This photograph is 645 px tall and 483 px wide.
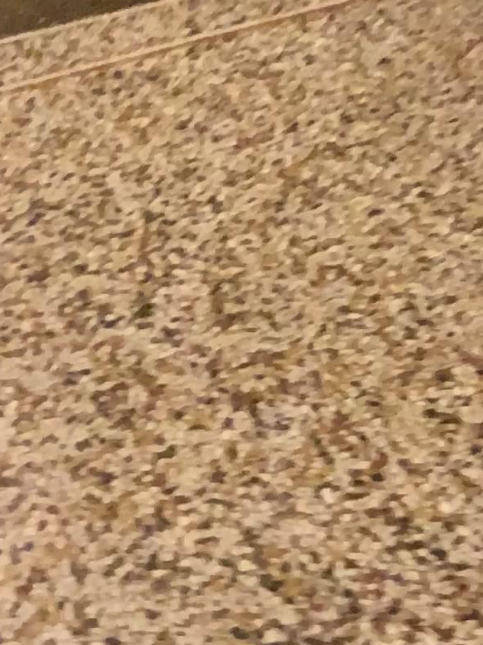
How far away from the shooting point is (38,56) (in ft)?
7.76

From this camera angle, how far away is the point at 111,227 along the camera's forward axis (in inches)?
78.6

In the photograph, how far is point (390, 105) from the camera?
2.24m

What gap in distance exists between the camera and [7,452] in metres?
1.66

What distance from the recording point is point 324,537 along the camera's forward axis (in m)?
1.57

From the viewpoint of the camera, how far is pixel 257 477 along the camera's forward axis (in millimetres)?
1641

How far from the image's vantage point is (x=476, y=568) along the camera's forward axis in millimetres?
1542

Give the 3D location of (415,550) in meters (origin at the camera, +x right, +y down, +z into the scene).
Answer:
(0.20, 0.26, 1.56)

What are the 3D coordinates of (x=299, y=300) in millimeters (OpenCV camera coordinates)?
(84, -32, 1876)

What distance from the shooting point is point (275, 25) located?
2440 millimetres

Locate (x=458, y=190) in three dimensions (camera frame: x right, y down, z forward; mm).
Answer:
(346, -209, 2061)

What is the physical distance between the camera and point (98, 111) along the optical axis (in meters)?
2.23
